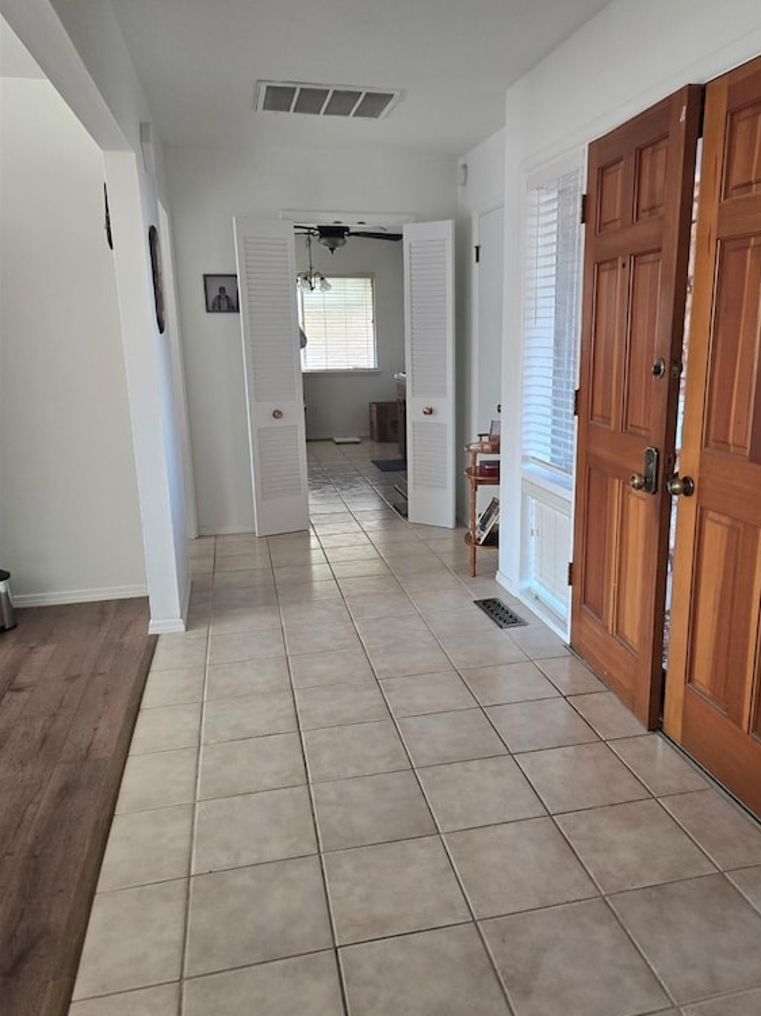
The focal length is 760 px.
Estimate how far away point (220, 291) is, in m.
5.246
